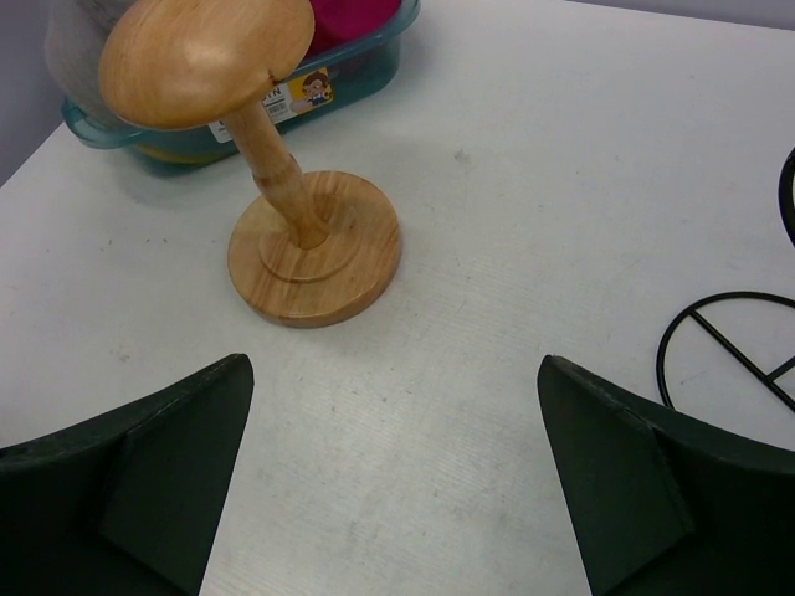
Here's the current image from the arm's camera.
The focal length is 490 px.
Of the wooden hat stand at (x=186, y=62) and the grey cap at (x=81, y=24), the fingertips are closer to the wooden hat stand.
